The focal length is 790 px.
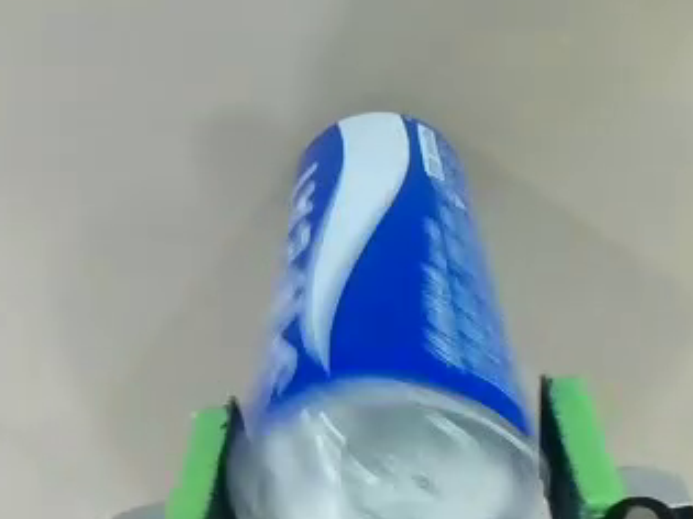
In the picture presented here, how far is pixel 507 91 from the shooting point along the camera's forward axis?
23.2 cm

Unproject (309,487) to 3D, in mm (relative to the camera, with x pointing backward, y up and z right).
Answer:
(-123, -36, -6)

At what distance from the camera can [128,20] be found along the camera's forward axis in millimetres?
231

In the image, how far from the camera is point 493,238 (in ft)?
0.830

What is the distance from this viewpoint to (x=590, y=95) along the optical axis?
0.231 meters

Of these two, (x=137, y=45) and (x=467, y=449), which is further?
(x=137, y=45)

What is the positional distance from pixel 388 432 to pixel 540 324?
15.7 centimetres

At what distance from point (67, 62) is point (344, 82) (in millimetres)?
89

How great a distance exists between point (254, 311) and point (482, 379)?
15.7 cm

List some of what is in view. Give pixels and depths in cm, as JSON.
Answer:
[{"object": "can", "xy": [381, 306], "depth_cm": 13.4}]

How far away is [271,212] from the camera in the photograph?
0.837ft

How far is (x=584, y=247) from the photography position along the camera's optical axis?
252mm

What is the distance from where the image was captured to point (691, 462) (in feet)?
0.944

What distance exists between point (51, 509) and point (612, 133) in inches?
10.81

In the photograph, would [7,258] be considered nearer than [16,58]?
No

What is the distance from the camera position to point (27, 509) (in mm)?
326

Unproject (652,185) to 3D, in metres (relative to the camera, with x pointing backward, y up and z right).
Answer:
(-0.241, 0.023, 0.098)

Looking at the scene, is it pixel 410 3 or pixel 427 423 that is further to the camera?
pixel 410 3
